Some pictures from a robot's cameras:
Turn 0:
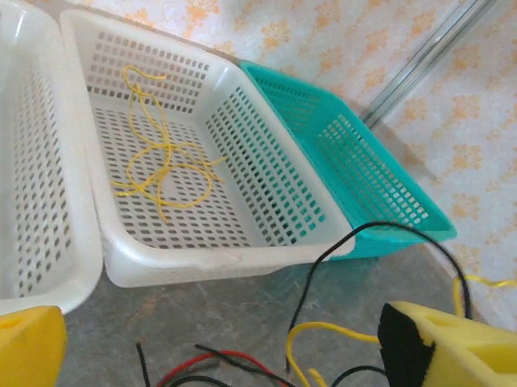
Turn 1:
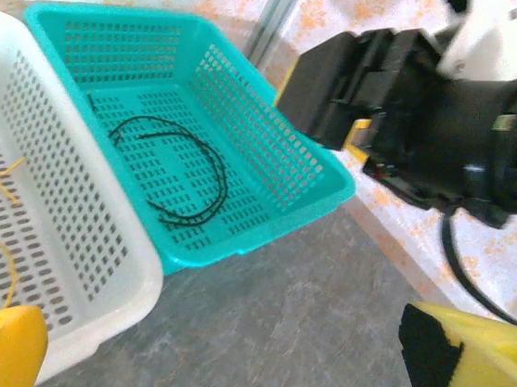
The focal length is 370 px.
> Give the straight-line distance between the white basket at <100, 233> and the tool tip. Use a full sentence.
The distance from the fingertips to the white basket at <100, 233> is 217 mm.
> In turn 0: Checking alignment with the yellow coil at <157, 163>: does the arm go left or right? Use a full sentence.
To grasp the yellow coil at <157, 163>, the jaws have to slide left.
